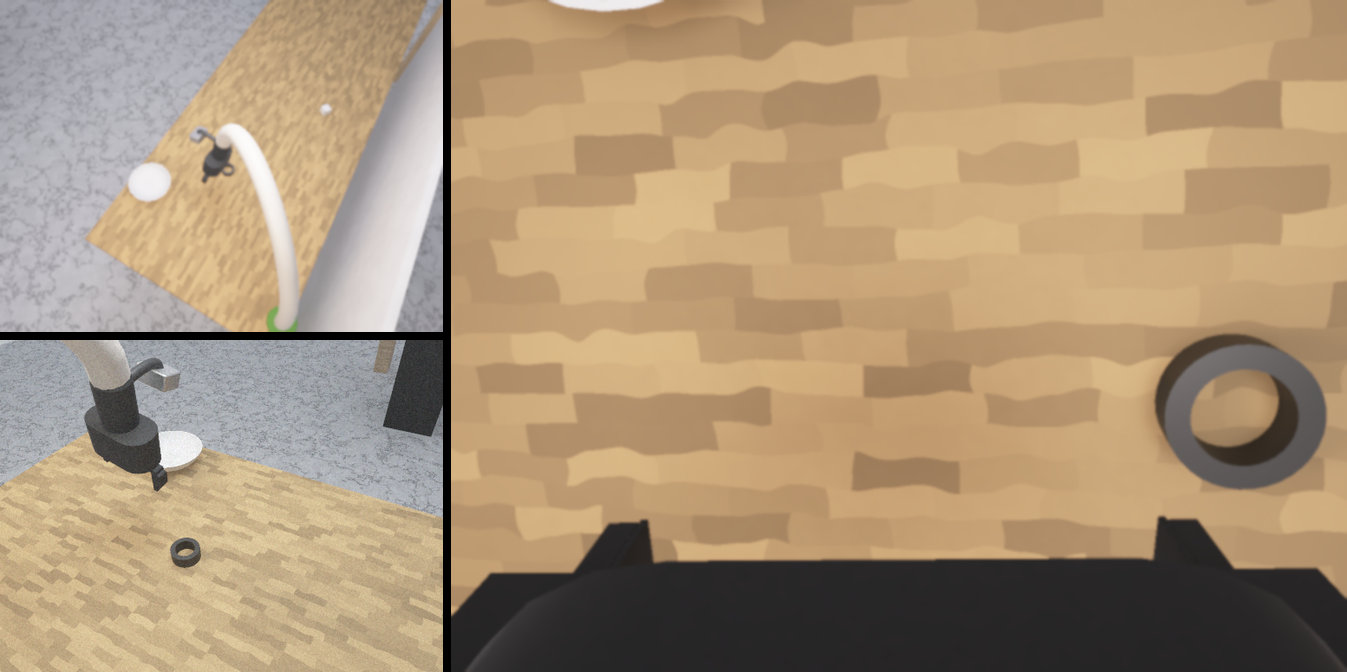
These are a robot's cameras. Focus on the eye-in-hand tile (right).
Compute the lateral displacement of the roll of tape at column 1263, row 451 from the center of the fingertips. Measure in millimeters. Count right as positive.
119
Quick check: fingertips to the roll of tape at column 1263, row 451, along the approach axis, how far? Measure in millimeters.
95
